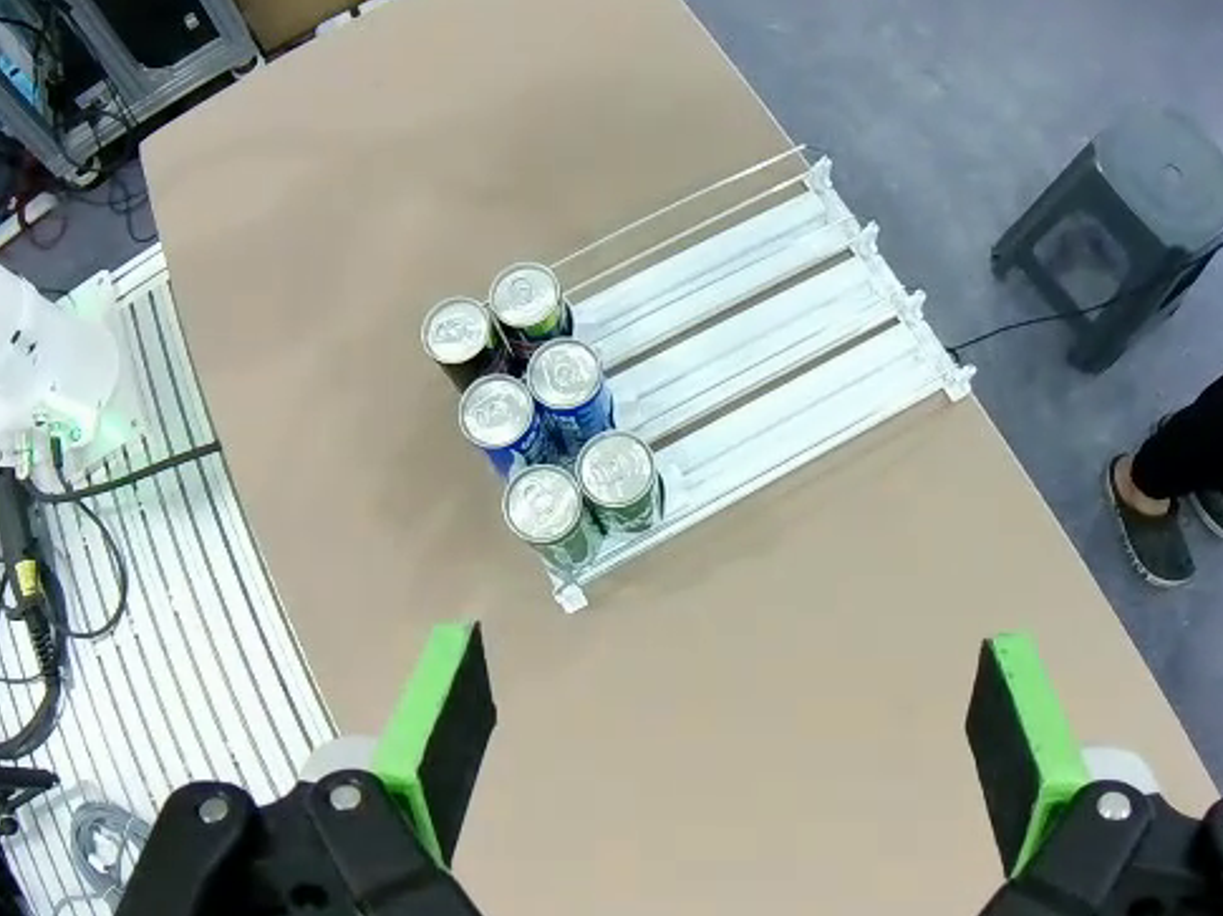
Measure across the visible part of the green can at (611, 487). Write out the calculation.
Physical size: about 4.7 cm
Edge pixels: (588, 499), (653, 467)
Size in the image = sqrt((653 - 588)^2 + (499 - 467)^2) = 72 px
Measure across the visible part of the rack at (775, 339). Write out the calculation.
Physical size: about 21.5 cm
Edge pixels: (645, 268), (765, 485)
Size in the image = sqrt((765 - 645)^2 + (485 - 268)^2) = 248 px
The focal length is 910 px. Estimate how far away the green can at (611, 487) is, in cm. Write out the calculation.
Depth = focal length * physical size / size in the image = 910 * 4.7 / 72 = 59.4 cm
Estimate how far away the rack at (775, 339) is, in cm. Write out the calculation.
Depth = focal length * physical size / size in the image = 910 * 21.5 / 248 = 78.9 cm
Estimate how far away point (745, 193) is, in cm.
81.4
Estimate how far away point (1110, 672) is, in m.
0.68
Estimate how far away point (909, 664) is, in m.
0.68
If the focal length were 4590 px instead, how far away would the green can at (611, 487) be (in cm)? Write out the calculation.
Depth = focal length * physical size / size in the image = 4590 * 4.7 / 72 = 299.6 cm
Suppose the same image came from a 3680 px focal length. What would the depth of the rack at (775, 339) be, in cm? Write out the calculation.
Depth = focal length * physical size / size in the image = 3680 * 21.5 / 248 = 319.0 cm
